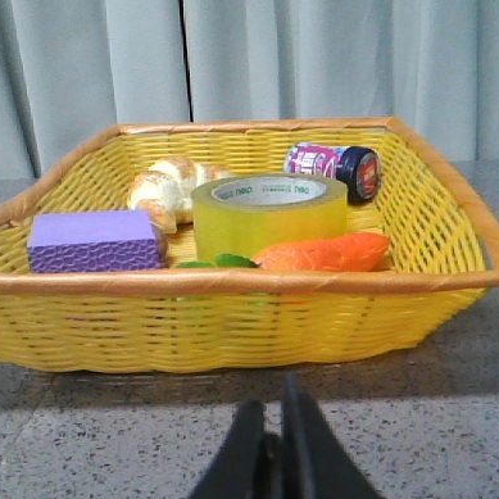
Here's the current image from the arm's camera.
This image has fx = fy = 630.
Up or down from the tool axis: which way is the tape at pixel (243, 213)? down
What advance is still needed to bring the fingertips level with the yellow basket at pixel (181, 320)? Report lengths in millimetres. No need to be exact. 156
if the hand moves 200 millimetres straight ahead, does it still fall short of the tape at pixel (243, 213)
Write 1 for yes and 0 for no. 1
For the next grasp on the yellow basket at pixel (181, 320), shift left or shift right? left
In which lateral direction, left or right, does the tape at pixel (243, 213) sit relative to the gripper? left
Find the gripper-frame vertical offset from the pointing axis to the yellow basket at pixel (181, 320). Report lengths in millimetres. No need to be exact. down 47
